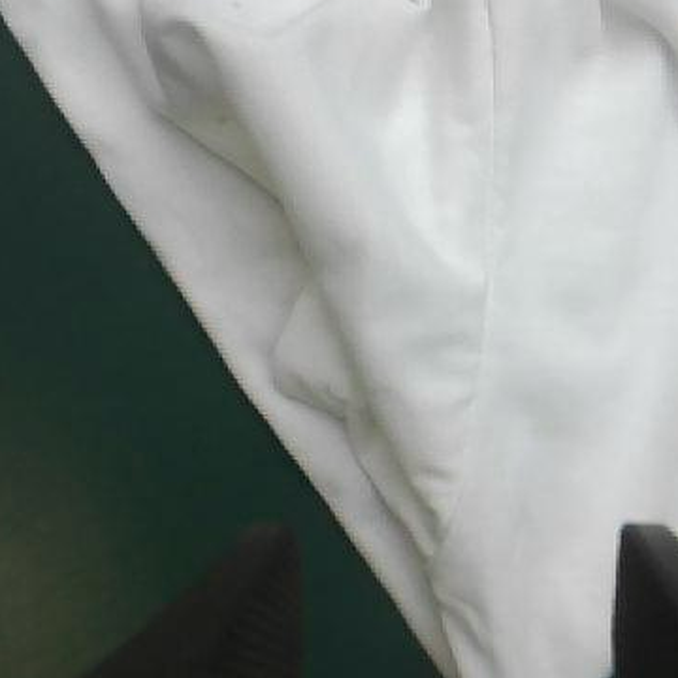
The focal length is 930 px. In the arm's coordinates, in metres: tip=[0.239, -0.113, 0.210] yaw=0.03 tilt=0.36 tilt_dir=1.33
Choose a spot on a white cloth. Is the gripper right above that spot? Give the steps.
White cloth: pixel (569, 240)
Where the gripper would land: (414, 465)
Error right in the picture ≈ 0.044 m
Error up in the picture ≈ 0.057 m
Picture right, in the arm's axes = (cos(yaw), sin(yaw)) = (cos(0.03), sin(0.03)) = (1.000, 0.030)
Picture up, in the arm's axes = (-sin(yaw), cos(yaw)) = (-0.030, 1.000)
Move = error right · picture right + error up · picture up = 0.044 · (1.000, 0.030) + 0.057 · (-0.030, 1.000) = (0.042, 0.058) m
Goal = tip + move = (0.239, -0.113) + (0.042, 0.058) = (0.281, -0.055) m
Length of the move = √(0.042² + 0.058²) = 0.072 m
Lined up (within 0.02 m)? 0.072 ≥ 0.02, so no
